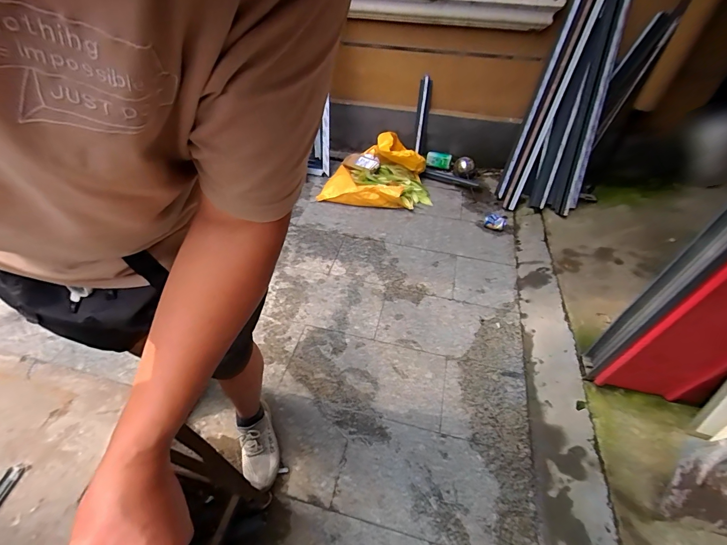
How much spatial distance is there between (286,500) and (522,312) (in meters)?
1.15

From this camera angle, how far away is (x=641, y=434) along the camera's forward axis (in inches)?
42.58

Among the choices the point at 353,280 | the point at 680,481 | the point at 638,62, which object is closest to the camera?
the point at 680,481

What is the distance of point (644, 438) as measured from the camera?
1.07 m

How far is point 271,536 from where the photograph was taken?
0.94 m

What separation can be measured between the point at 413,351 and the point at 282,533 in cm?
71.5

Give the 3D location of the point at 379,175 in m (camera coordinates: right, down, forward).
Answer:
(0.096, -0.595, 2.052)

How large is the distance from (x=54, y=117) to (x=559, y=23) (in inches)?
90.63

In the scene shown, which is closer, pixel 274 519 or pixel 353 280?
pixel 274 519

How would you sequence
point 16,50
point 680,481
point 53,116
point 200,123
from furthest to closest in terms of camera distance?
1. point 680,481
2. point 200,123
3. point 53,116
4. point 16,50

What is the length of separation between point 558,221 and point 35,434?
2.08m

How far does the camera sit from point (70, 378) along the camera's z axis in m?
0.49

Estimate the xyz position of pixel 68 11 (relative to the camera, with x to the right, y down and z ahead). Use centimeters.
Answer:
(-13.4, -11.9, 15.2)

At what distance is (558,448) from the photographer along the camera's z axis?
1084 millimetres

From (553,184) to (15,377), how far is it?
2.12 meters

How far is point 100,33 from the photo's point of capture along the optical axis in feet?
0.52

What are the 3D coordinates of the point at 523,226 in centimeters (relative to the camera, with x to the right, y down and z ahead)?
(86.1, -24.8, 179.6)

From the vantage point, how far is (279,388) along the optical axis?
4.017 ft

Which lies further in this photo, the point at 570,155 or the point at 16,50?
the point at 570,155

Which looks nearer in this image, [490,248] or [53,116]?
[53,116]

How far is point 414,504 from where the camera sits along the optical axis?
1003mm

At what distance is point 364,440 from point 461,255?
3.237 ft

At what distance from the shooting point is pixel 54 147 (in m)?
0.20
